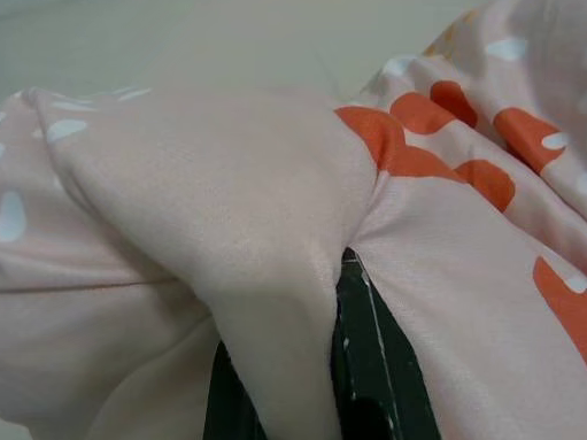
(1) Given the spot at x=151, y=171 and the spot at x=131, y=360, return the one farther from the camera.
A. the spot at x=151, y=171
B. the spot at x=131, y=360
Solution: B
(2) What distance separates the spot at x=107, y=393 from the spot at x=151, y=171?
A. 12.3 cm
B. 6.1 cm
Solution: B
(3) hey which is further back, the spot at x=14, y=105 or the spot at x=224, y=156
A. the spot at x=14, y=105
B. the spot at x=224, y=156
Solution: A
